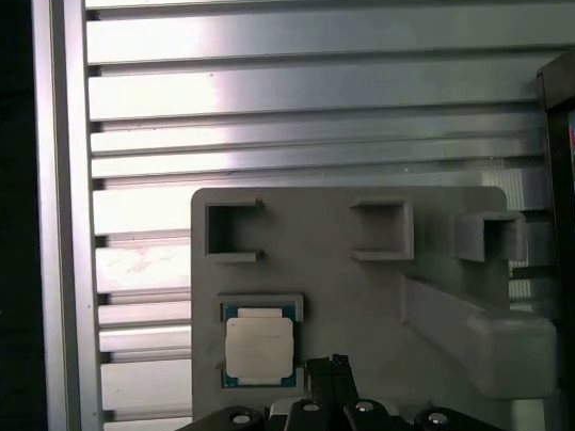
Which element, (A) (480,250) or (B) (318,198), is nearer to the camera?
(A) (480,250)

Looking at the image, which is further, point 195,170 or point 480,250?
point 195,170

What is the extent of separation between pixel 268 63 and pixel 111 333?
21.7cm

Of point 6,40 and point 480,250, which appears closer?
point 480,250

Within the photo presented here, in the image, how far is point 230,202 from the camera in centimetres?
25.2

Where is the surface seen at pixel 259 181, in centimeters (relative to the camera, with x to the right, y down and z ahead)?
(-1.9, -2.3, 29.7)

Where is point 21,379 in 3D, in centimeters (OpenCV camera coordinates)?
(-68.9, 42.5, 111.8)

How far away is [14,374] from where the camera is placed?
111.7 cm

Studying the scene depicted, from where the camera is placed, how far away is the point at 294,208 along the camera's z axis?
0.950 feet

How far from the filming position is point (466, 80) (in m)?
0.296

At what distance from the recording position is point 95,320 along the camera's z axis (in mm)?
295

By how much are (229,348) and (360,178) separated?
14.3 centimetres

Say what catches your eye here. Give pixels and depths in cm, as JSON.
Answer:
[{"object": "cpu", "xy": [259, 349], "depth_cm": 27.1}]

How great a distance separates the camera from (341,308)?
28.7 cm

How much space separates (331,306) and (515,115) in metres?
0.190

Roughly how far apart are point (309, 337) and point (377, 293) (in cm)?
5.4

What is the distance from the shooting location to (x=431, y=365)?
0.938 ft

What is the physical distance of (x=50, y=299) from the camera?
29.4cm
